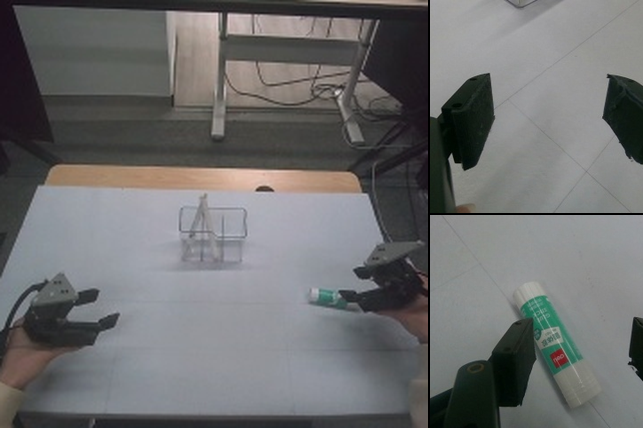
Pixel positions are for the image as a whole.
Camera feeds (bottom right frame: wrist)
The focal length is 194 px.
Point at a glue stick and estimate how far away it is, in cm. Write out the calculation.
Pixel: (555, 348)
Endpoints: (525, 284), (587, 401)
Span in pixels = sqrt((587 - 525)^2 + (401 - 284)^2) = 132 px
True span ≈ 9.6 cm
Depth = focal length * true span / span in pixels = 194 * 9.6 / 132 = 14.1 cm
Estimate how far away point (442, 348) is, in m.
0.15
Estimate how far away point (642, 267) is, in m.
0.20
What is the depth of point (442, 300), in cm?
16.5
